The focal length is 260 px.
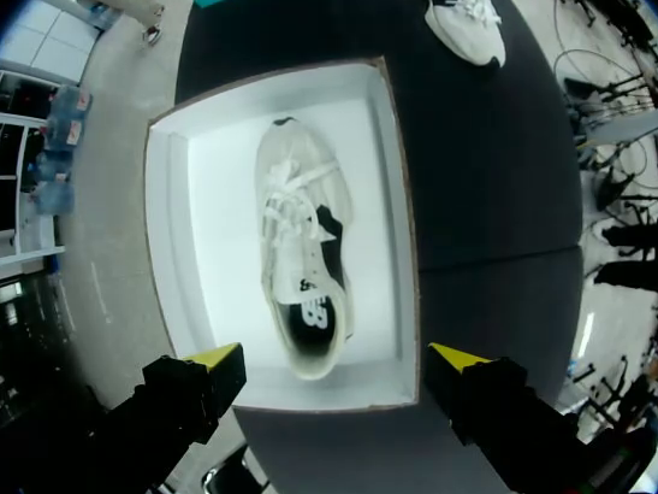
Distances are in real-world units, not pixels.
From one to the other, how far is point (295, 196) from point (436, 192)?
18.8 cm

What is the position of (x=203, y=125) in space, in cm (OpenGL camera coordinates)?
(-17.9, 17.3, -30.1)

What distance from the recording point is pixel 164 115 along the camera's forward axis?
0.234 metres

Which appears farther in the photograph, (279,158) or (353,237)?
(353,237)

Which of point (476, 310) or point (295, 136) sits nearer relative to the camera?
point (295, 136)

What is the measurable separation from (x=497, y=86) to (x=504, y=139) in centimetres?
9.6

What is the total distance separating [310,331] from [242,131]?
0.942 ft

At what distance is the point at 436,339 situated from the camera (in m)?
0.328

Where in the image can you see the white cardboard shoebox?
(399, 259)

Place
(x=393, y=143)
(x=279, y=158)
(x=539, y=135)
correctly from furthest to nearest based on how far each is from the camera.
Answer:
(x=539, y=135)
(x=279, y=158)
(x=393, y=143)

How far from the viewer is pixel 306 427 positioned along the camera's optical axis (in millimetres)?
367

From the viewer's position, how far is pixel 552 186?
0.933 feet

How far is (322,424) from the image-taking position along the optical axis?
36.3cm

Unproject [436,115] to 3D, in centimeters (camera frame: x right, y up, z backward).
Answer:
(14.6, 18.4, -29.6)

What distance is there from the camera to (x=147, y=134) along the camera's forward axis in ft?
0.782

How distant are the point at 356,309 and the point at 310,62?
364 mm

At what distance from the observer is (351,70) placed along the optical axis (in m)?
0.222

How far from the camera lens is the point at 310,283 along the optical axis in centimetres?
23.7
